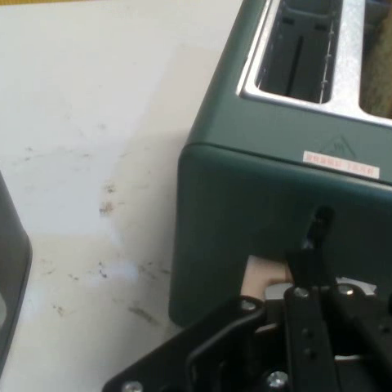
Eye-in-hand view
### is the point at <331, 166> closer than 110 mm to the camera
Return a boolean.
False

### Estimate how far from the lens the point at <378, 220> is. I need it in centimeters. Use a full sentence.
The point at <378, 220> sits 19.5 cm from the camera.

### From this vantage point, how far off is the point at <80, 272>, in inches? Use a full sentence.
The depth of the point at <80, 272> is 13.2 in.

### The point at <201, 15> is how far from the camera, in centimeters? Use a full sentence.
Relative to the camera, the point at <201, 15> sits at a depth of 57.1 cm.

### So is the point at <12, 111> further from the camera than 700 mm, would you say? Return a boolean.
False

